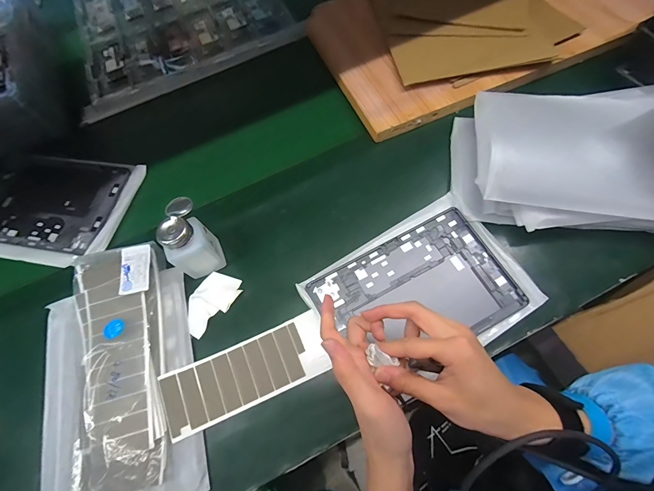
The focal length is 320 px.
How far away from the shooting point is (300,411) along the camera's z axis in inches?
15.75

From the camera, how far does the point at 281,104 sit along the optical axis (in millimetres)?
731

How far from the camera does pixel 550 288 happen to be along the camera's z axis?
1.441 ft

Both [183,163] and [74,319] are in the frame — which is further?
[183,163]

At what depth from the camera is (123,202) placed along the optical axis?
0.533 meters

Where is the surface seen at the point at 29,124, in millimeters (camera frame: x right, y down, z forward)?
(-535, -218, 573)

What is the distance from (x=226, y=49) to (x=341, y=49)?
258mm

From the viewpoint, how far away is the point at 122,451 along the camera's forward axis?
1.169 feet

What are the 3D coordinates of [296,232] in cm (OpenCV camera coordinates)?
(-4.7, -2.0, 49.2)

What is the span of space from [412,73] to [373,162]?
0.183 m

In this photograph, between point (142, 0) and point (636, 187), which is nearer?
point (636, 187)

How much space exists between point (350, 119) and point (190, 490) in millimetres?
588

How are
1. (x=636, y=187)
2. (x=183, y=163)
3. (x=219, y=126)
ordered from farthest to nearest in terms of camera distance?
(x=219, y=126) > (x=183, y=163) > (x=636, y=187)

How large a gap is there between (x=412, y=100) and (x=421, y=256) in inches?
10.84

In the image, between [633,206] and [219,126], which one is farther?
[219,126]

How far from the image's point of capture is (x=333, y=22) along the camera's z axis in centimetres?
61.9

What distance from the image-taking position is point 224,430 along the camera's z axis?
0.395m

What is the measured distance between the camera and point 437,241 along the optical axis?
18.41 inches

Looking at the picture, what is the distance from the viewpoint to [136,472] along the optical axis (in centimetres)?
35.2

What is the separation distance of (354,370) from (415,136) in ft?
1.409

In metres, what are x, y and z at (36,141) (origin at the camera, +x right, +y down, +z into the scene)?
(-0.556, -0.198, 0.609)

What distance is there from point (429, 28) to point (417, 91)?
13.8 centimetres

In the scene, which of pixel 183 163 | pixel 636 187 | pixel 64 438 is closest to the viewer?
pixel 64 438
